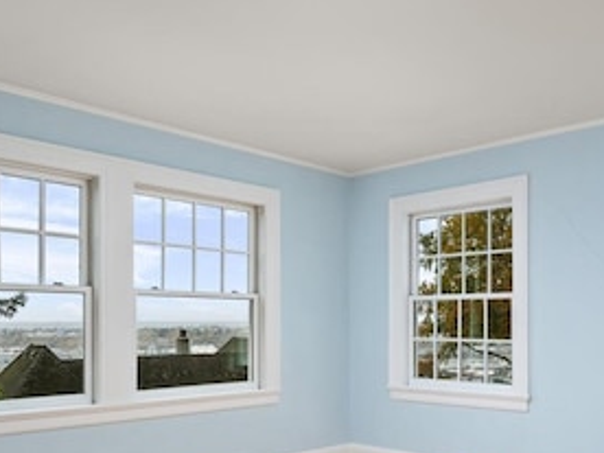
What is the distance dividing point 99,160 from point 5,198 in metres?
0.59

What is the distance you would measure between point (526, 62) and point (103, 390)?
321 centimetres

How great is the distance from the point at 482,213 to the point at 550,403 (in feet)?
5.16

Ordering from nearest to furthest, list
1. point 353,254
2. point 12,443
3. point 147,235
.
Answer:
point 12,443
point 147,235
point 353,254

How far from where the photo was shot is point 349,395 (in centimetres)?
571

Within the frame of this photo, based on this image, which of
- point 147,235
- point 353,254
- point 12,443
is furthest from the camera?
point 353,254

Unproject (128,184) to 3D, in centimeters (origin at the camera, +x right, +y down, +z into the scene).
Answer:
(-110, -24, 462)

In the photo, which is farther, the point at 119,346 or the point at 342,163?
the point at 342,163

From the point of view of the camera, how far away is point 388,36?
3214 mm

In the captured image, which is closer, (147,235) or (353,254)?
(147,235)

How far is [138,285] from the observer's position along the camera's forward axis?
467cm

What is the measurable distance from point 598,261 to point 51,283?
11.4 feet

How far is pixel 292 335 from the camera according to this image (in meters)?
5.41

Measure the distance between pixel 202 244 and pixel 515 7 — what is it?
2.98 m

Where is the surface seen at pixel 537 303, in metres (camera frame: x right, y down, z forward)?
(1.67, 0.54, 4.42)

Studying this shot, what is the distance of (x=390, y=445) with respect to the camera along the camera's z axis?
5.30 m

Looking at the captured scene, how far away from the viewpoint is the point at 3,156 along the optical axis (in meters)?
4.13

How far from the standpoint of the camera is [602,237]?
4.12m

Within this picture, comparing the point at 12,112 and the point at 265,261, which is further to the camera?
the point at 265,261

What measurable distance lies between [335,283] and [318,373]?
0.81 meters

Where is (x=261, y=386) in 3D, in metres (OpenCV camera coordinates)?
(-0.30, 1.27, 5.15)

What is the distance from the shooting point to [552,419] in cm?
420

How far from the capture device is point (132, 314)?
453cm
